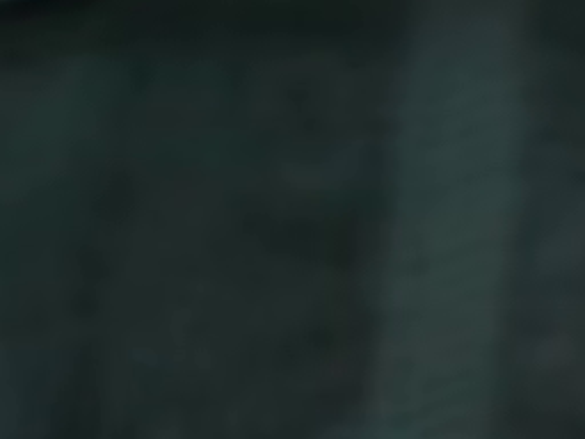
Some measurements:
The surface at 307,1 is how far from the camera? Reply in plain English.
It's roughly 13.0 in from the lens.
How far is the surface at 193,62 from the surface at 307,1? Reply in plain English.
Roughly 1.2 in in a straight line.
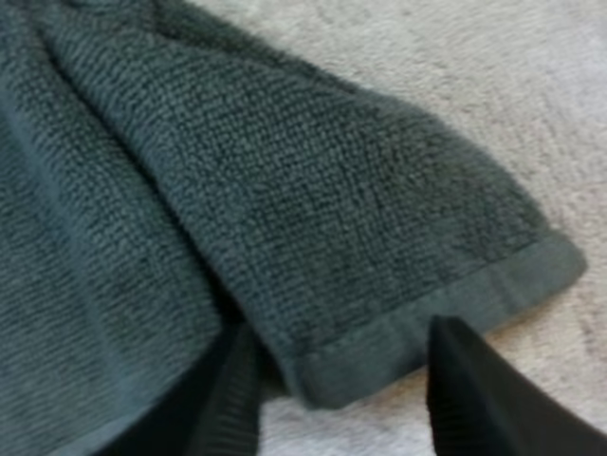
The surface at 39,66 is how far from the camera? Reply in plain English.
It's roughly 5.4 in from the lens.
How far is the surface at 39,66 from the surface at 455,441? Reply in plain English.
Roughly 4.8 in in a straight line.
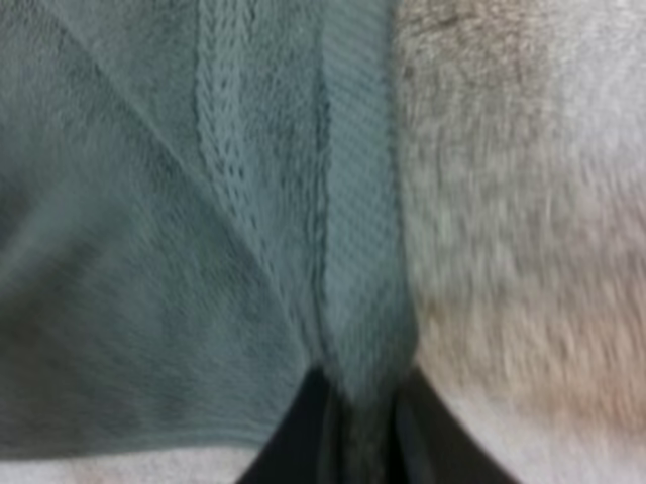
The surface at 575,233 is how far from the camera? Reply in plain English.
It's roughly 5.1 in from the lens.
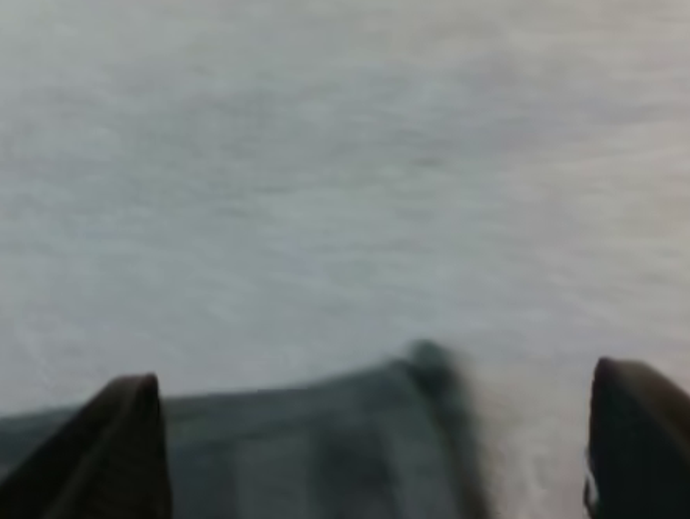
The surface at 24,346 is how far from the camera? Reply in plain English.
It's roughly 14.3 in from the lens.
